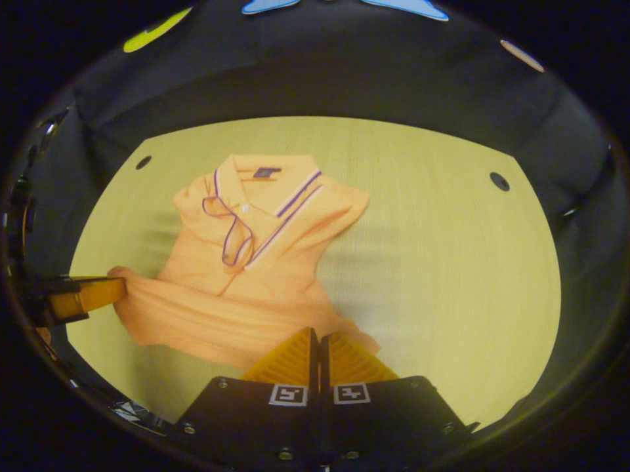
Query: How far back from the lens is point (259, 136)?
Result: 0.387 meters
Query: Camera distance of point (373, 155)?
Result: 0.337 meters
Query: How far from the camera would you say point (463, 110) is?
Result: 0.288 meters
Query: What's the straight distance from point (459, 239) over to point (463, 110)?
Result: 0.343 meters
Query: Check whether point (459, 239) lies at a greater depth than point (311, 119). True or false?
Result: false
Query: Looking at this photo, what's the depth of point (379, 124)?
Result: 0.398 meters
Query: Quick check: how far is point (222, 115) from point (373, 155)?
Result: 0.403 meters
